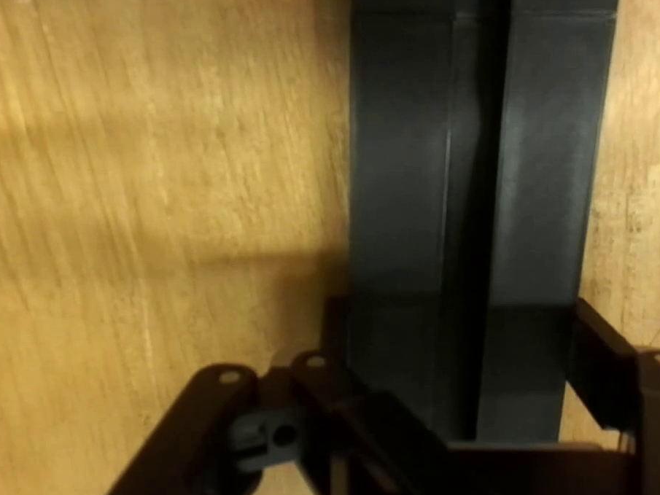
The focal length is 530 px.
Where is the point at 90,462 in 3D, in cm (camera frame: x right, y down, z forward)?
(-8.1, 7.3, 18.6)

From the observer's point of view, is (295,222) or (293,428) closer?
(293,428)

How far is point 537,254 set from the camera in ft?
0.460

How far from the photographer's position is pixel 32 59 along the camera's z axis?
0.148 meters

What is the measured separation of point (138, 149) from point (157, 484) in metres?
0.099

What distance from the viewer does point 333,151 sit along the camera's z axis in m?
0.151

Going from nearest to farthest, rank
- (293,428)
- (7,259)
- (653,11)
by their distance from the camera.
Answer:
(293,428), (653,11), (7,259)

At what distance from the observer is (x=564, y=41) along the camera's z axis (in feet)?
0.411

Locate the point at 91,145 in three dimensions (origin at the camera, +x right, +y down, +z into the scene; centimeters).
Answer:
(-6.7, -2.9, 15.4)

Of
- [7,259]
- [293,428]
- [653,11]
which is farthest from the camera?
[7,259]

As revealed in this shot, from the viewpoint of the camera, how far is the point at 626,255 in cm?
15.6

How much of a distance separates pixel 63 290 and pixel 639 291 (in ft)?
0.578

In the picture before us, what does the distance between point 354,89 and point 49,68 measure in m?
0.083

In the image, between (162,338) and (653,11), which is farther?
(162,338)

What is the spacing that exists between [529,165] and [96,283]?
130 mm

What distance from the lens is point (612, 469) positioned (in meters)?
0.087

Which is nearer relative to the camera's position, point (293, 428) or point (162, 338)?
point (293, 428)

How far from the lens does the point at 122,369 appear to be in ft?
0.573

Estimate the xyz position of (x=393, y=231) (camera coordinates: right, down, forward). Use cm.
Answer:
(1.7, -0.4, 13.9)

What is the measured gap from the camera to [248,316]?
0.167 metres

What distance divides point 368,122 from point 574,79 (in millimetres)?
51

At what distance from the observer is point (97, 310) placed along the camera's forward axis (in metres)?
0.169
